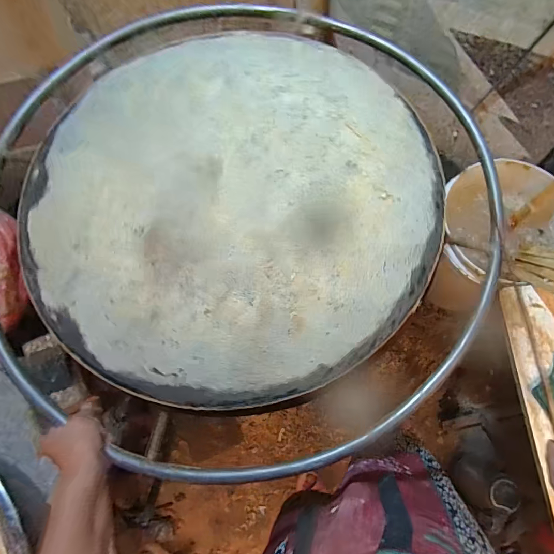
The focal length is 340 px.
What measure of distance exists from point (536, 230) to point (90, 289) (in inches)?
34.99

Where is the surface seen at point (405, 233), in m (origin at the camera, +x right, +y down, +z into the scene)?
(0.192, -0.064, 0.494)

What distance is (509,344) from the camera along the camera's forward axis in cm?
58.0

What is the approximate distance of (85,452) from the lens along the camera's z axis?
442 millimetres

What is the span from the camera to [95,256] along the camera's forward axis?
53.7cm

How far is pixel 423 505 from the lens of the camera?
45.0 cm

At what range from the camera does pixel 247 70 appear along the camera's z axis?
622 millimetres

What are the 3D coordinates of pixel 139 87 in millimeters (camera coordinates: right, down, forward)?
(-227, -318, 630)

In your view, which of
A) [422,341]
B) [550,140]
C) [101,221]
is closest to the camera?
[101,221]

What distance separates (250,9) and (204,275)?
1.835ft

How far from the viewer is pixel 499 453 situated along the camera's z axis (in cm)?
104.4

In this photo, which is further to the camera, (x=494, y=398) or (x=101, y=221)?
(x=494, y=398)

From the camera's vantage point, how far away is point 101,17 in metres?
0.762

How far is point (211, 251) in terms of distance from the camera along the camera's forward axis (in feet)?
1.685

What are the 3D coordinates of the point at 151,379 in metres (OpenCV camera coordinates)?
(-0.162, 0.137, 0.467)

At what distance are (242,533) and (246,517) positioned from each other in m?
0.051

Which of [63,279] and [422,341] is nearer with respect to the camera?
[63,279]

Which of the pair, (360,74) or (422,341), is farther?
(422,341)

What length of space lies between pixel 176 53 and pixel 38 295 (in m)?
0.468

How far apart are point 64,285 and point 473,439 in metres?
1.264

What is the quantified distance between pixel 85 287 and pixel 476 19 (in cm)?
84.5

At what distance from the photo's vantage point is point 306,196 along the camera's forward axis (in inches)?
20.76

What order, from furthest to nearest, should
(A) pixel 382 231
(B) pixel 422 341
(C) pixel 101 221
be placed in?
1. (B) pixel 422 341
2. (C) pixel 101 221
3. (A) pixel 382 231
